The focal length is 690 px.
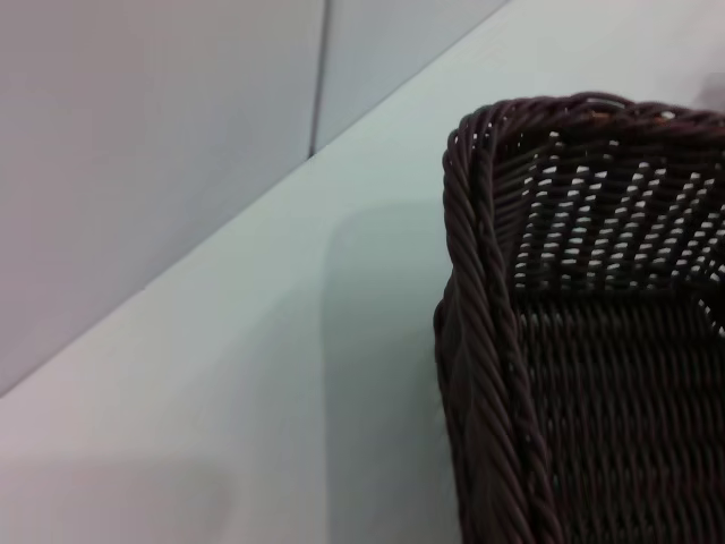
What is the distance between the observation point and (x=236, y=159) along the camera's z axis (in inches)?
13.83

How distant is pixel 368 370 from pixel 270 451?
6.3 centimetres

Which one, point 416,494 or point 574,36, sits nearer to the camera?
point 416,494

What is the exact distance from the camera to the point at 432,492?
1.056ft

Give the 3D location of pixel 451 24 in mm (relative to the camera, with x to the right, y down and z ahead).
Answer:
(60, -157, 436)

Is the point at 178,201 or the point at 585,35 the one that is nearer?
the point at 178,201

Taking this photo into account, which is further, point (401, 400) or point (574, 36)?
point (574, 36)

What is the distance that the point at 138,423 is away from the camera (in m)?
0.324

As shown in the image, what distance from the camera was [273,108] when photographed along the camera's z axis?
345 millimetres

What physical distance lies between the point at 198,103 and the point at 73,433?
6.30 inches

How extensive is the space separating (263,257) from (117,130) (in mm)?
120

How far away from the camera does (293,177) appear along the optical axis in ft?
1.322

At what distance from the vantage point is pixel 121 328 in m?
0.347

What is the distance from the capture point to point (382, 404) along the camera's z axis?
0.339 metres

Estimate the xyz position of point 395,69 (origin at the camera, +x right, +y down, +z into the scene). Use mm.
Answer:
(25, -125, 421)

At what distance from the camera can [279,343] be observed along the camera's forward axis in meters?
0.350

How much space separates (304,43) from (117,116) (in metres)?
0.102
